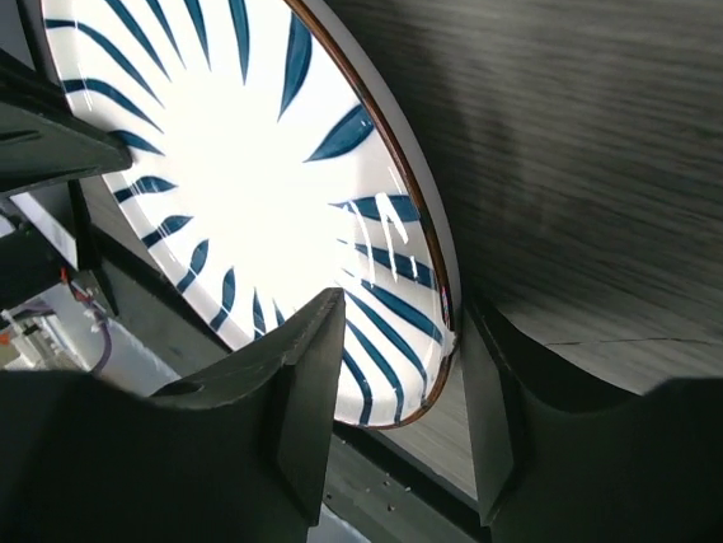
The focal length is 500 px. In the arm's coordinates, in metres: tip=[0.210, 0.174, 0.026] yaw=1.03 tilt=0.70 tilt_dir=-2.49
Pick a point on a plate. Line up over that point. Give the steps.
Plate: at (277, 183)
Where the gripper would land: (407, 290)
Error right in the image ≈ -0.057 m
Error up in the image ≈ 0.016 m
Image right, in the arm's axes = (cos(yaw), sin(yaw)) = (cos(1.03), sin(1.03)) = (0.515, 0.857)
Image up, in the arm's axes = (-sin(yaw), cos(yaw)) = (-0.857, 0.515)
Move = error right × image right + error up × image up = -0.057 × (0.515, 0.857) + 0.016 × (-0.857, 0.515) = (-0.043, -0.041) m
Target = tip + move = (0.210, 0.174) + (-0.043, -0.041) = (0.167, 0.133) m
Length of the move = √((-0.043)² + (-0.041)²) = 0.059 m
Lined up already (within 0.02 m)? 0.059 ≥ 0.02, so no
